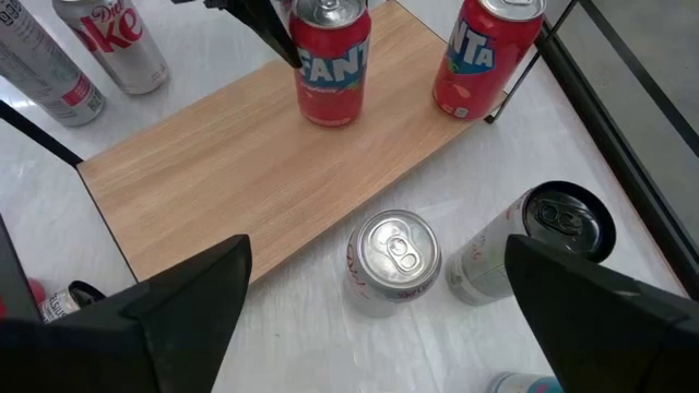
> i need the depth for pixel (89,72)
Depth: 17.0 inches.
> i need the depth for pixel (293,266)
Depth: 13.6 inches.
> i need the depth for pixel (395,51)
Depth: 15.8 inches.
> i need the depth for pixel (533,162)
Depth: 16.0 inches.
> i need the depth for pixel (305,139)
Depth: 13.8 inches.
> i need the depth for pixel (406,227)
Depth: 9.4 inches.
